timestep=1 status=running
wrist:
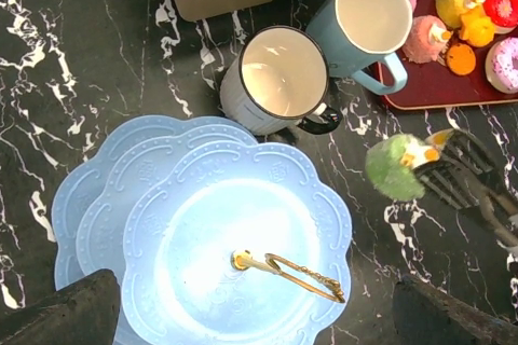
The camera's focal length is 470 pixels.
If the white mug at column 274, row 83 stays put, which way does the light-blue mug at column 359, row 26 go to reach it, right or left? left
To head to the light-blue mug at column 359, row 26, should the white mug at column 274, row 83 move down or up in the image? up
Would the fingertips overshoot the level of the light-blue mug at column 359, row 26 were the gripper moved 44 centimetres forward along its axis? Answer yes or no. yes
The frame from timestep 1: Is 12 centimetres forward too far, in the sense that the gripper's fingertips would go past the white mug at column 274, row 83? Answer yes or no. no
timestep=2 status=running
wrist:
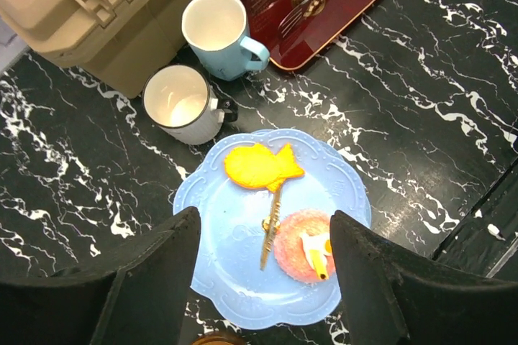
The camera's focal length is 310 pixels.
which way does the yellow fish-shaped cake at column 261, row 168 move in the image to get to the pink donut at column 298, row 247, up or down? down
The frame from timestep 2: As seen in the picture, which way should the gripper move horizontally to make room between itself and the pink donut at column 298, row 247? left
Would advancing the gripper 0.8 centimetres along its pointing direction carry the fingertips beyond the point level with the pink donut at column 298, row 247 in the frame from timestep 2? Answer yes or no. no
